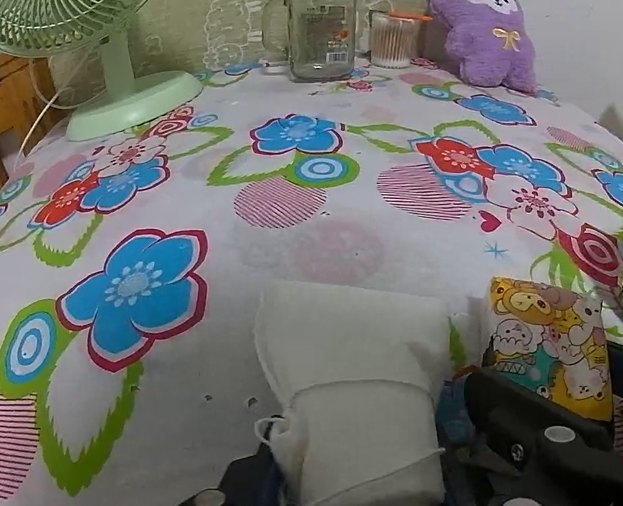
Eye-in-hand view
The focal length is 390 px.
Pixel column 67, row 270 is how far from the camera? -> 19.5 centimeters.
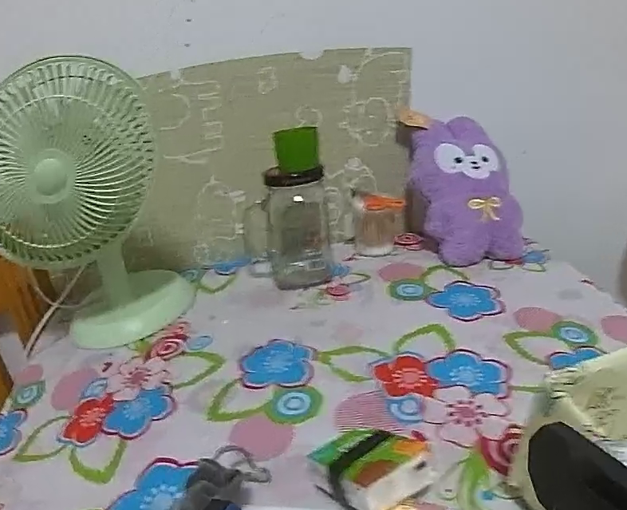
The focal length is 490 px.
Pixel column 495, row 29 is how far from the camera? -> 64.7 centimeters.
